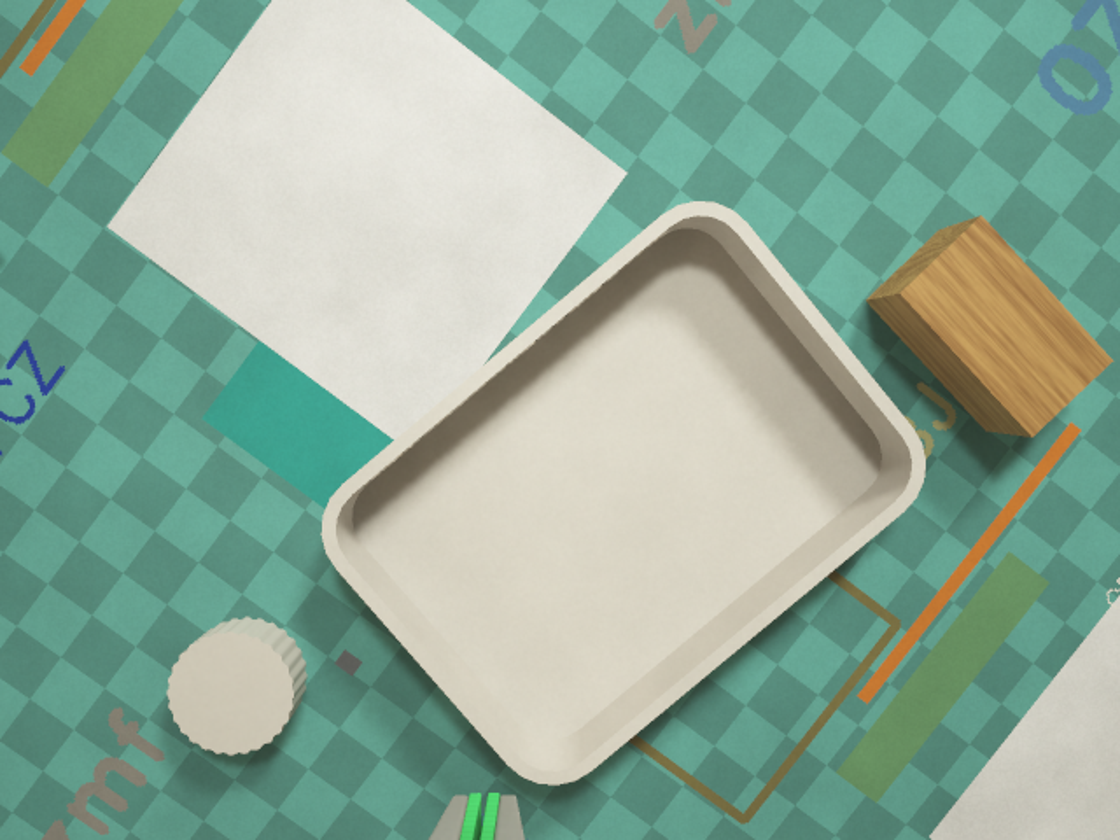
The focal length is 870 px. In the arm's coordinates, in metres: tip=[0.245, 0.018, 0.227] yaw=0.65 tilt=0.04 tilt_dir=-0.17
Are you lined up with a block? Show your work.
Block: at (989, 329)
Going straight down, the gripper lands at: (513, 569)
Gap right in the image ≈ 0.125 m
Gap up in the image ≈ 0.067 m
Image right, in the arm's axes = (cos(yaw), sin(yaw)) = (cos(0.65), sin(0.65)) = (0.796, 0.605)
Image up, in the arm's axes = (-sin(yaw), cos(yaw)) = (-0.605, 0.796)
Move = gap right × image right + gap up × image up = 0.125 × (0.796, 0.605) + 0.067 × (-0.605, 0.796) = (0.059, 0.129) m
Goal = tip + move = (0.245, 0.018) + (0.059, 0.129) = (0.304, 0.147) m
Length of the move = √(0.059² + 0.129²) = 0.142 m
Lined up (within 0.02 m)? 0.142 ≥ 0.02, so no
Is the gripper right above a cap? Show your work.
Cap: at (237, 686)
Going straight down, the gripper lands at: (513, 569)
Gap right in the image ≈ -0.076 m
Gap up in the image ≈ -0.029 m
Image right, in the arm's axes = (cos(yaw), sin(yaw)) = (cos(0.65), sin(0.65)) = (0.796, 0.605)
Image up, in the arm's axes = (-sin(yaw), cos(yaw)) = (-0.605, 0.796)
Move = gap right × image right + gap up × image up = -0.076 × (0.796, 0.605) + (-0.029) × (-0.605, 0.796) = (-0.043, -0.069) m
Goal = tip + move = (0.245, 0.018) + (-0.043, -0.069) = (0.202, -0.051) m
Length of the move = √((-0.043)² + (-0.069)²) = 0.081 m
Lined up (within 0.02 m)? 0.081 ≥ 0.02, so no
